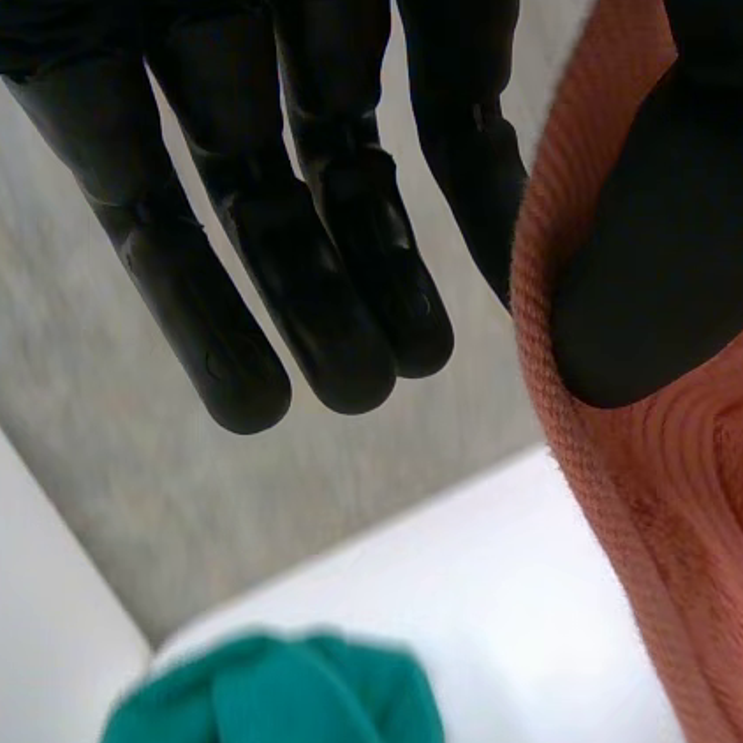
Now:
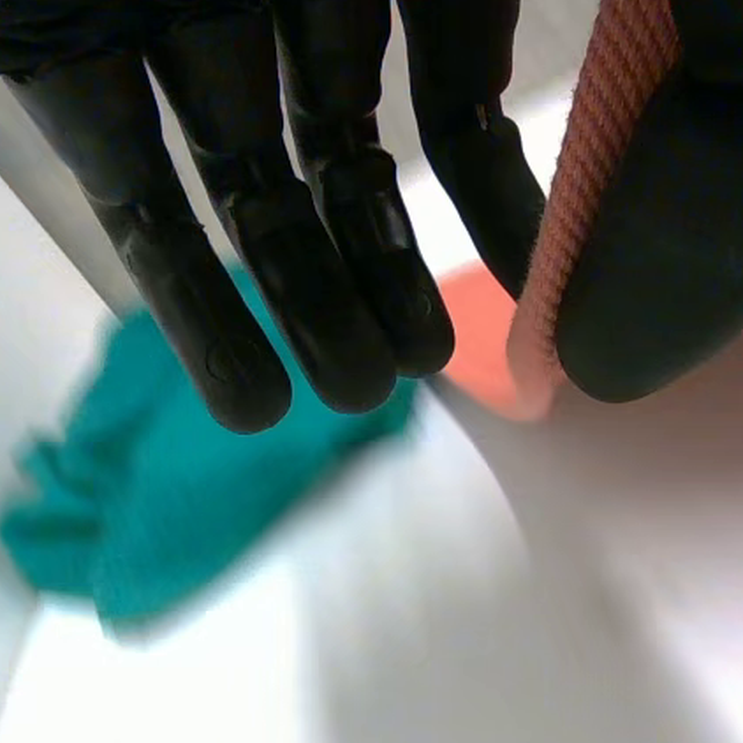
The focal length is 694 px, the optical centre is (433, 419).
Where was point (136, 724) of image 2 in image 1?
out of view
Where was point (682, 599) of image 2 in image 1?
out of view
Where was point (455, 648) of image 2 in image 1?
out of view
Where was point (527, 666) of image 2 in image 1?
out of view
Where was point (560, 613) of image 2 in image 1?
out of view
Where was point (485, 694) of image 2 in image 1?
out of view
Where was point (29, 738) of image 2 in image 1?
out of view
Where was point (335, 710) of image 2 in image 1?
out of view
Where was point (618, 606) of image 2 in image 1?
out of view
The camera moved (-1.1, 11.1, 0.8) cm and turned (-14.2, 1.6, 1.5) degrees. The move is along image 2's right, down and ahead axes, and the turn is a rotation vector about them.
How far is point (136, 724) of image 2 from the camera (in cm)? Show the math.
In image 1: out of view, so can't triangulate
Depth ≈ 35.5 cm
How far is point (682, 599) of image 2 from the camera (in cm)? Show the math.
In image 1: out of view, so can't triangulate
Depth ≈ 27.8 cm
